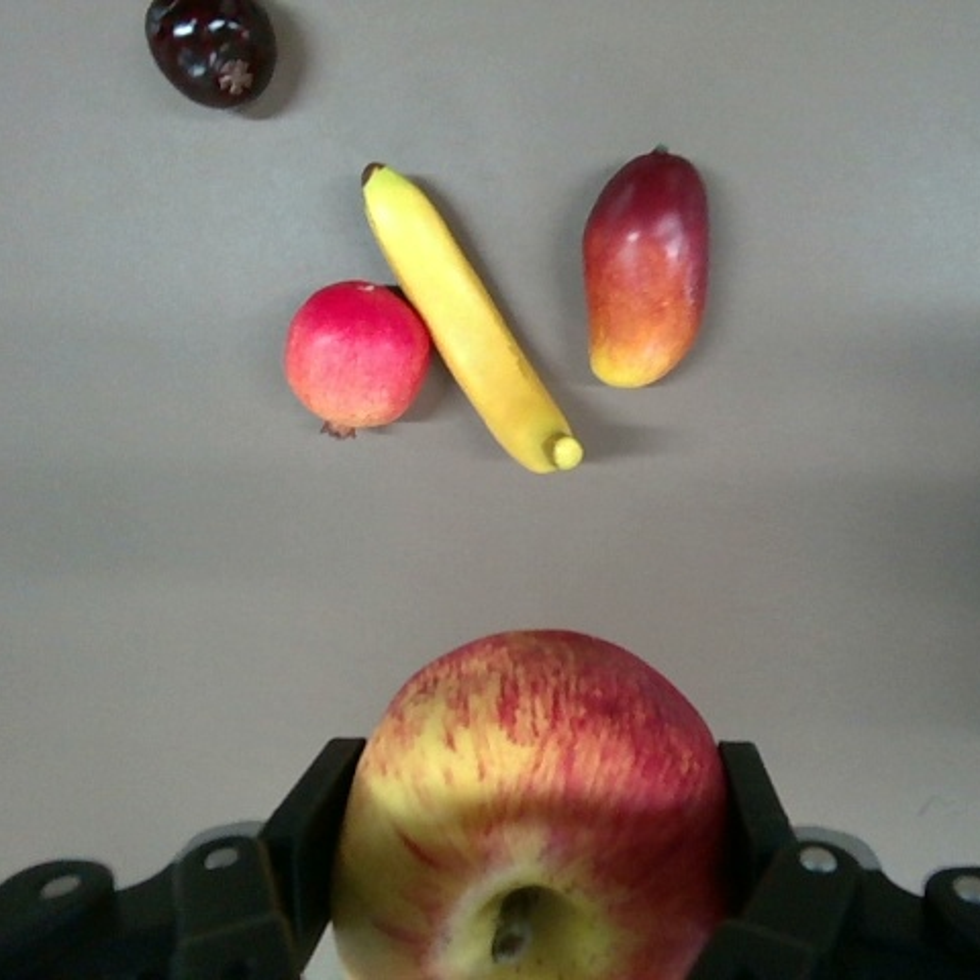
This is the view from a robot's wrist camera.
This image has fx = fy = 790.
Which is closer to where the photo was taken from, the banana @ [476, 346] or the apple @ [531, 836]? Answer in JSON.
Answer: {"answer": "apple"}
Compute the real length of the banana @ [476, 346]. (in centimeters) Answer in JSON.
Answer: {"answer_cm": 19}
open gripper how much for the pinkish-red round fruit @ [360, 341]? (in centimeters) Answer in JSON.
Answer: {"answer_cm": 8}
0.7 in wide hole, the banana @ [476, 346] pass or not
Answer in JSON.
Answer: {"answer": false}
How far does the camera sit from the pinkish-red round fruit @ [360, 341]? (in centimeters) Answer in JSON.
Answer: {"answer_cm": 41}
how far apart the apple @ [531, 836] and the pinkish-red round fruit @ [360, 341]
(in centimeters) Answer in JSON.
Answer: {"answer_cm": 33}
